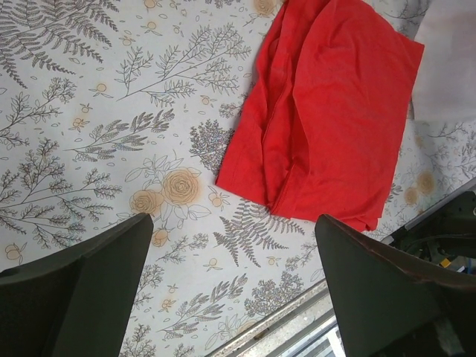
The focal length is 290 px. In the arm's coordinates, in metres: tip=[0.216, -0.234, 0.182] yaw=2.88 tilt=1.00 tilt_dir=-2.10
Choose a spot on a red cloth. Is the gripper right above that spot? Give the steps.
Red cloth: pixel (313, 150)
Going straight down, the gripper lands at: (172, 210)
Gap right in the image ≈ 0.162 m
Gap up in the image ≈ 0.071 m
Image right, in the arm's axes = (cos(yaw), sin(yaw)) = (cos(2.88), sin(2.88)) = (-0.966, 0.259)
Image up, in the arm's axes = (-sin(yaw), cos(yaw)) = (-0.259, -0.966)
Move = gap right * image right + gap up * image up = 0.162 * (-0.966, 0.259) + 0.071 * (-0.259, -0.966) = (-0.175, -0.027) m
Target = tip + move = (0.216, -0.234) + (-0.175, -0.027) = (0.041, -0.261) m
Length of the move = sqrt((-0.175)^2 + (-0.027)^2) = 0.177 m
Lined up (within 0.02 m)? 0.177 >= 0.02, so no
